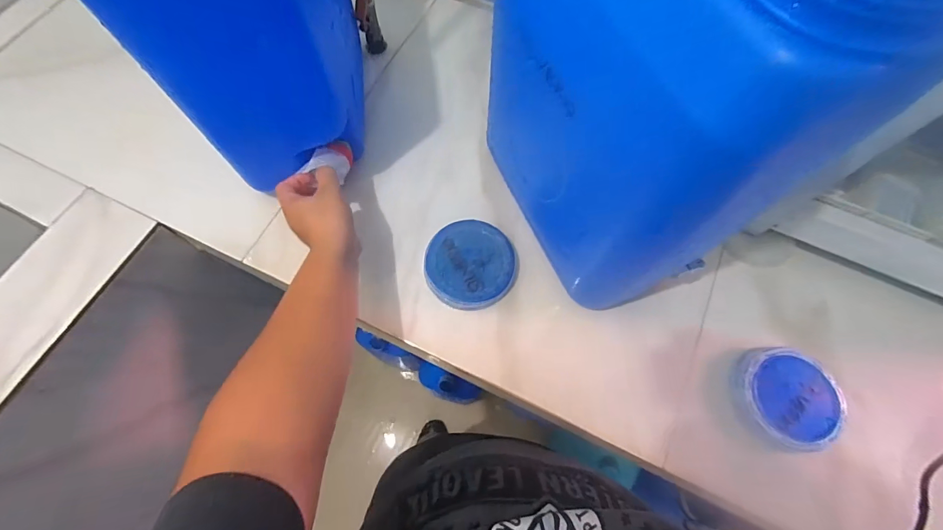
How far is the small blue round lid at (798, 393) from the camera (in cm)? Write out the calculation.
Edge pixels: (743, 398), (844, 398)
Physical span ~ 12.1 cm
Apparent span = 844 - 743 = 101 px
Focal length ~ 410 px
Distance from the camera = focal length * physical span / apparent span = 410 * 12.1 / 101 = 49.1 cm
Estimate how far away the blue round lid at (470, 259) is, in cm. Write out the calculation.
Edge pixels: (423, 264), (518, 264)
Physical span ~ 12.8 cm
Apparent span = 518 - 423 = 95 px
Distance from the camera = focal length * physical span / apparent span = 410 * 12.8 / 95 = 55.2 cm
